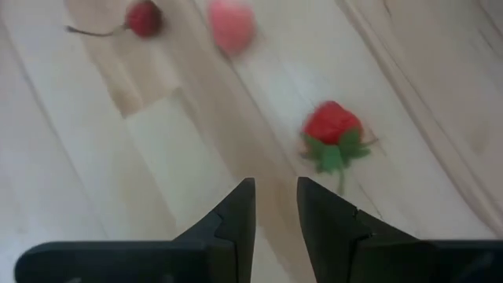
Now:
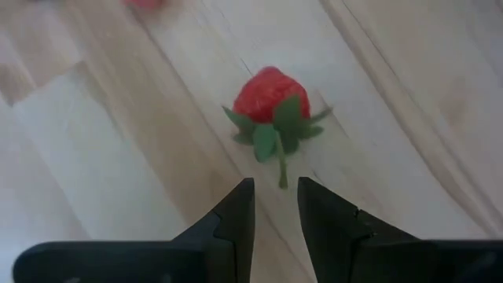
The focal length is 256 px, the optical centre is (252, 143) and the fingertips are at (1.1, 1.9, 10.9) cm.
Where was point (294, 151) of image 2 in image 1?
[346, 168]
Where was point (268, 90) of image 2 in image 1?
[332, 120]
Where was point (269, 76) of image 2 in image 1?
[334, 110]
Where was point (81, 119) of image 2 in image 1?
[177, 132]
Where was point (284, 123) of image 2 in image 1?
[341, 146]
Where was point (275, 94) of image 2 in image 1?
[340, 124]
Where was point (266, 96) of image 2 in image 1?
[330, 125]
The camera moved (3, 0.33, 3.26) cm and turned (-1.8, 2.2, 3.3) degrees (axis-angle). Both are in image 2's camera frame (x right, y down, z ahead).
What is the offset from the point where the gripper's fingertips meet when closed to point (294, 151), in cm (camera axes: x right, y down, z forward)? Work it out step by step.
Match in image 1: (346, 168)
Lens distortion: small
Corrected for the turn = (346, 168) rotated by (1.8, -2.2, -3.3) degrees = (336, 155)
Shift in x = 336 - 294 = 42 px
Pixels from centre = 336 - 252 = 84 px
Depth = (focal length * move right - pixels from centre * move ahead) / shift = (256 * 3 - 84 * 3.26) / 42 = (768 - 273.84) / 42 = 494.16 / 42 = 11.8 cm
Right of the camera = (x - centre x) * depth / focal length = (294 - 252) * 11.8 / 256 = 1.9 cm
Down from the camera = (y - centre y) * depth / focal length = (151 - 143) * 11.8 / 256 = 0.4 cm
From the fingertips = (right, down, depth) - fingertips = (1.9, 0.4, 11.8) - (1.1, 1.9, 10.9) = (0.8, -1.5, 0.9) cm
Is that point where the fingertips would close? maybe
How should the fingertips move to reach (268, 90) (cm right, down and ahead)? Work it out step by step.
Match in image 1: (332, 120)
Lens distortion: small
Corrected for the turn = (332, 120) rotated by (1.8, -2.2, -3.3) degrees = (320, 108)
Shift in x = 320 - 268 = 52 px
Pixels from centre = 320 - 252 = 68 px
Depth = (focal length * move right - pixels from centre * move ahead) / shift = (256 * 3 - 68 * 3.26) / 52 = (768 - 221.68) / 52 = 546.32 / 52 = 10.5 cm
Right of the camera = (x - centre x) * depth / focal length = (268 - 252) * 10.5 / 256 = 0.7 cm
Down from the camera = (y - centre y) * depth / focal length = (90 - 143) * 10.5 / 256 = -2.2 cm
From the fingertips = (right, down, depth) - fingertips = (0.7, -2.2, 10.5) - (1.1, 1.9, 10.9) = (-0.4, -4.1, -0.4) cm
Is that point where the fingertips would close? no
